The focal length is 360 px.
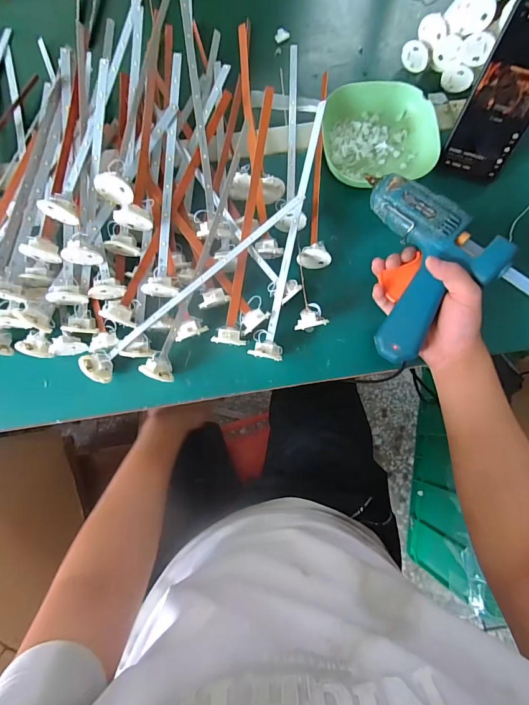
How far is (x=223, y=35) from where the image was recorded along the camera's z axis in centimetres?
51.7

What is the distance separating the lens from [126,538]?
36.5cm

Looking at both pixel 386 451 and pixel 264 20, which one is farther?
pixel 386 451

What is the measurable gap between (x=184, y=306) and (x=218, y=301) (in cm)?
3.7

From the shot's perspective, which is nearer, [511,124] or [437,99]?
[511,124]

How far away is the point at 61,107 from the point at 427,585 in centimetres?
136.0

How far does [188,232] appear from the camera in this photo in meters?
0.402

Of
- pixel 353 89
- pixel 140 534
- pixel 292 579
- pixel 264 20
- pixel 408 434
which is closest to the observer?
pixel 292 579

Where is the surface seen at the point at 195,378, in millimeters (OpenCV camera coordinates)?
(-81, 30, 416)

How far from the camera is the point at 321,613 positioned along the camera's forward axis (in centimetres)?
27.7

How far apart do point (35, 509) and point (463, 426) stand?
561 mm

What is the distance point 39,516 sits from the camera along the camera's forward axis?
1.652ft

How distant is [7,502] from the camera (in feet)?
1.542

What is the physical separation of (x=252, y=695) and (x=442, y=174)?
55.1 centimetres

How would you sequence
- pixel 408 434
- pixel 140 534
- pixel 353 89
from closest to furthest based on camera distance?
pixel 140 534, pixel 353 89, pixel 408 434

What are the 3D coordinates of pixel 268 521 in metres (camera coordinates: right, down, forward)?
(0.005, 0.207, 0.437)

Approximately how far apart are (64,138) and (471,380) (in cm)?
51.2

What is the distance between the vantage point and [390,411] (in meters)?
1.146

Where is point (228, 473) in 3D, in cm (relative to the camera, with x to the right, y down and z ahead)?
(-6.3, 21.3, 62.9)

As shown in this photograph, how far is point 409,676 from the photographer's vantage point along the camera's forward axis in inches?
8.37

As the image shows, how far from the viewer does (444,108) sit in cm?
49.1

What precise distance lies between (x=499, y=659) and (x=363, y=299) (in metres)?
0.331
